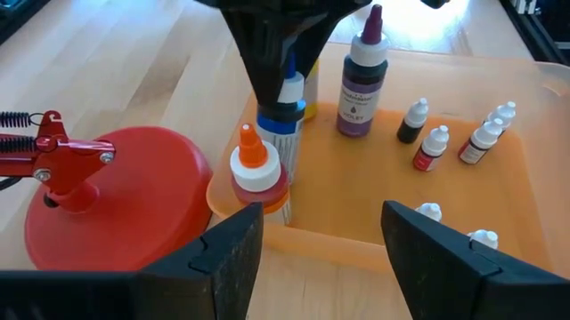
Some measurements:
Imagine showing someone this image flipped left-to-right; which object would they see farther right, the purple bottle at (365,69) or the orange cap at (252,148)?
The orange cap.
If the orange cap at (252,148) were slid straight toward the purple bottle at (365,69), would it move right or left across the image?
Right.
